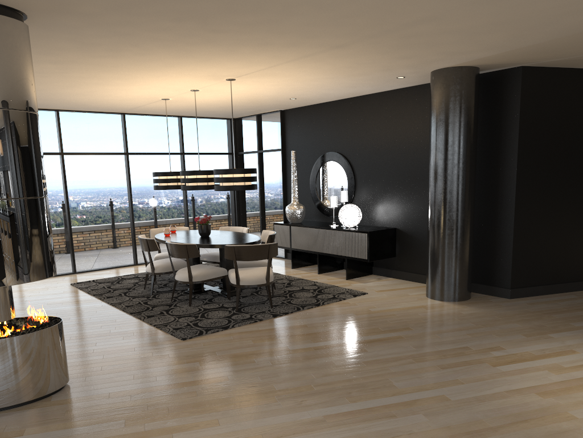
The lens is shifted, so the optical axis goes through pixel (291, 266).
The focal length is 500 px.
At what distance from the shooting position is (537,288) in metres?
6.31

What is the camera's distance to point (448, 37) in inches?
175

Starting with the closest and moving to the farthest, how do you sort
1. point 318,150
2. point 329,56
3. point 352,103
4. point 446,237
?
point 329,56, point 446,237, point 352,103, point 318,150

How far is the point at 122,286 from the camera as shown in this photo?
7.53 meters

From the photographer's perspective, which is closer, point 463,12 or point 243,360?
point 463,12

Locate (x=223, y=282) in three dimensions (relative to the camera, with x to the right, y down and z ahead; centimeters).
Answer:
(-91, 21, 674)

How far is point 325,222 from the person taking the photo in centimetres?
853

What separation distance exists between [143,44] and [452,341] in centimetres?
386

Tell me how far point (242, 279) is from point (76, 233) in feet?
13.8

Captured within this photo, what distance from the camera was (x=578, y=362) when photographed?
4.16m

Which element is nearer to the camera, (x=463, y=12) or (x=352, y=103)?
(x=463, y=12)

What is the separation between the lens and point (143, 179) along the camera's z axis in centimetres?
929

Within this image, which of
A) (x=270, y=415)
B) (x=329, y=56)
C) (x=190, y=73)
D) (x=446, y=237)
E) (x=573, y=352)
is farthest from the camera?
(x=446, y=237)

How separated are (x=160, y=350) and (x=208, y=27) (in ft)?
9.29

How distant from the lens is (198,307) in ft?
20.2

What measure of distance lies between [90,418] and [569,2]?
14.5ft

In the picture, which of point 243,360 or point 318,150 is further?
point 318,150

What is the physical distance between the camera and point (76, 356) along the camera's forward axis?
4.64 m

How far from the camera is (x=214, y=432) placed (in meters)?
3.19

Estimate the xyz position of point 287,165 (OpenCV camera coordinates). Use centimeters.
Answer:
(-7, -187, 922)

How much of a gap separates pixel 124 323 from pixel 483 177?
4.67m

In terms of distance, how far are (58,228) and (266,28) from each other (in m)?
5.99

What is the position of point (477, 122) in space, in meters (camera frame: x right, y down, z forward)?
(2.19, -1.70, 5.92)
